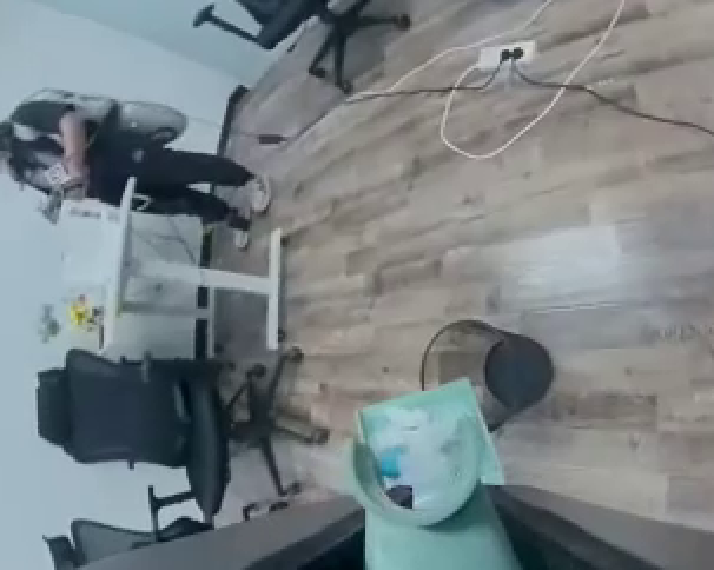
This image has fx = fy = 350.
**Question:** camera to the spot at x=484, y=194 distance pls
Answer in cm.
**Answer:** 98.4

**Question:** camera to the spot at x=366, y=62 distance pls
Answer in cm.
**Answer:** 160.0

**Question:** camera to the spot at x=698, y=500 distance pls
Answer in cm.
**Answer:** 44.3

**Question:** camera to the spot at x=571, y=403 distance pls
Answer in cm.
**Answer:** 70.6

